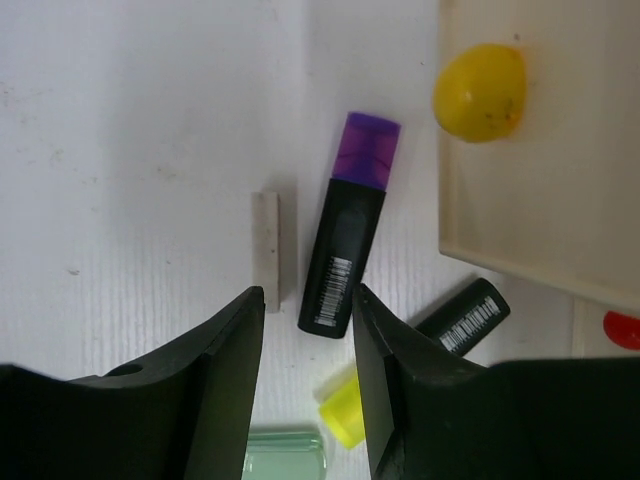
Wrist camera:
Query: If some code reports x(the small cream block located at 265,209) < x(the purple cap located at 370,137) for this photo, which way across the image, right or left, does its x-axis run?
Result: right
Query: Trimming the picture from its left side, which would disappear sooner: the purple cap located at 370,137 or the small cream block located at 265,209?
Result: the small cream block
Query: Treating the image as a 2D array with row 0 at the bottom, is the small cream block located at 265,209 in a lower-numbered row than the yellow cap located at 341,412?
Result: no
